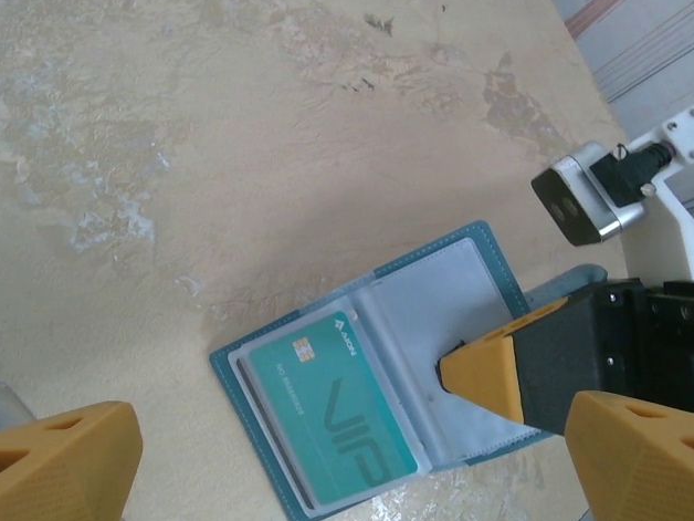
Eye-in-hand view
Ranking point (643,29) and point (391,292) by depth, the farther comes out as point (643,29).
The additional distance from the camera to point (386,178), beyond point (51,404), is 13.6cm.
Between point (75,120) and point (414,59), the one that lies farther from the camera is point (414,59).
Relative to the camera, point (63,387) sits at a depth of 20.1cm.
